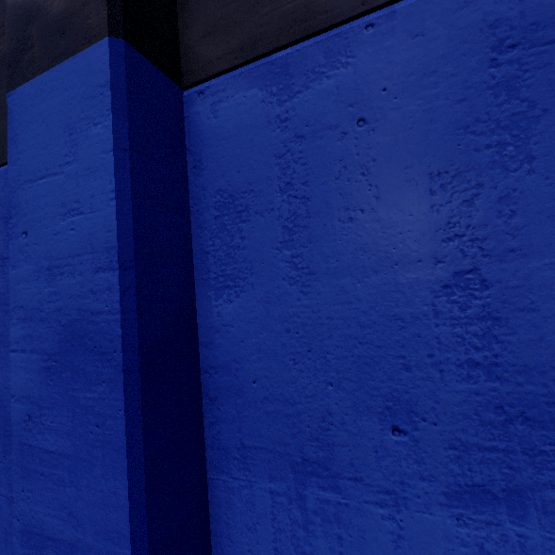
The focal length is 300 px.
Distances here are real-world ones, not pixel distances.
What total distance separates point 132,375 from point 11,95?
1.90 metres

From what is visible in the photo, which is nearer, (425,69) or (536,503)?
(536,503)

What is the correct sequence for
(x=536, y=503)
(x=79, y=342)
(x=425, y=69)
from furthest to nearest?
1. (x=79, y=342)
2. (x=425, y=69)
3. (x=536, y=503)

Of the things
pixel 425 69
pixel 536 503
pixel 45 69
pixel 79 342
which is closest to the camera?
pixel 536 503

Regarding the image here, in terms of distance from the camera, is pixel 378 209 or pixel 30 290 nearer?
pixel 378 209

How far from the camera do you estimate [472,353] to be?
4.30ft

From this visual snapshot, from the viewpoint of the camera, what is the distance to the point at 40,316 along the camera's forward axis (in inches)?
66.4

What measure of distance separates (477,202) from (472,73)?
0.58 m

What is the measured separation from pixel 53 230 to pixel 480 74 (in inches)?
88.7

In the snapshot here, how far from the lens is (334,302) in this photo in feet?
5.08

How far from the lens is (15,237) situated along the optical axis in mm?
1795

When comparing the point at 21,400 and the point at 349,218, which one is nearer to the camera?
the point at 349,218

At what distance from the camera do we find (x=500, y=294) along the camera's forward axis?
1.27 m

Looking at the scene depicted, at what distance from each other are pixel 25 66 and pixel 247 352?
2.17 m

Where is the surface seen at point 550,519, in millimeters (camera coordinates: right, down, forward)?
(1073, 948, 1206)

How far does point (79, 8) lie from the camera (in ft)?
5.28

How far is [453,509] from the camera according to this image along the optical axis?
134 cm

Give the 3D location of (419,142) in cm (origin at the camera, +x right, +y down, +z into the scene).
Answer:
(67, -64, 140)

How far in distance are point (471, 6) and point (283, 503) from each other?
2.59 meters

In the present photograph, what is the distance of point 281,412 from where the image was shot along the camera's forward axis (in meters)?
1.66

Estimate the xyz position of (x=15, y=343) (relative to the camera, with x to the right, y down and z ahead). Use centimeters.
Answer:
(-152, 38, 177)

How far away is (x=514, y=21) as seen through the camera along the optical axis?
4.11 feet

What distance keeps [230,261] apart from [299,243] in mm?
441
